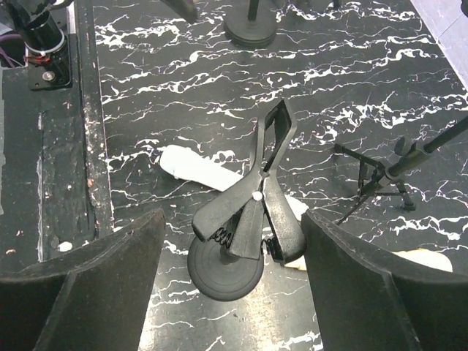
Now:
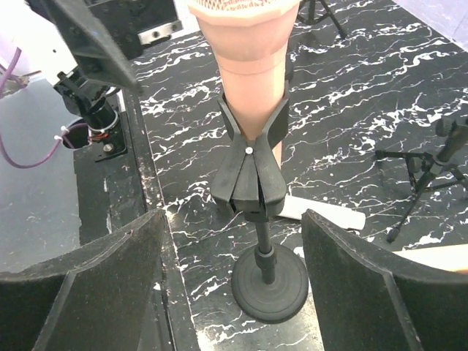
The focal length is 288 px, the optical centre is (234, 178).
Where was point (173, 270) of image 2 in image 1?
[107, 230]
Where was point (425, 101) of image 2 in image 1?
[394, 101]
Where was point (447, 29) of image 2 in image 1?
[436, 28]
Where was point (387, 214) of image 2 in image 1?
[329, 210]
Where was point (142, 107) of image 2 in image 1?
[96, 33]
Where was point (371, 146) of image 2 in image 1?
[333, 137]
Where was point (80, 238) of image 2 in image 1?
[3, 178]
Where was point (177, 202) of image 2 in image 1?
[121, 158]
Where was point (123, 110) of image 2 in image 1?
[72, 31]
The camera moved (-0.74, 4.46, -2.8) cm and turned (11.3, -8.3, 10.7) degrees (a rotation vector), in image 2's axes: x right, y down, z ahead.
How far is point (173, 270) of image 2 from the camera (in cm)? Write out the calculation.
Match in image 1: (107, 230)
Lens distortion: small
Without the rotation = (107, 230) rotated by (-11.3, 8.3, -10.7) degrees = (165, 307)
Disparity in y = 307 - 270 = 37 px
Pixels from centre = 307 - 178 = 129 px
Depth = (focal length * move down - pixels from centre * move ahead) / disparity = (288 * 4.46 - 129 * (-2.8)) / 37 = (1284.48 - (-361.2)) / 37 = 1645.68 / 37 = 44.5 cm
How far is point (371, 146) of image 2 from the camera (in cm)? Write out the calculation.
Match in image 1: (333, 137)
Lens distortion: small
Without the rotation = (333, 137) rotated by (-11.3, 8.3, -10.7) degrees = (376, 171)
Disparity in y = 171 - 146 = 25 px
Pixels from centre = 171 - 178 = -7 px
Depth = (focal length * move down - pixels from centre * move ahead) / disparity = (288 * 4.46 - (-7) * (-2.8)) / 25 = (1284.48 - 19.6) / 25 = 1264.88 / 25 = 50.6 cm
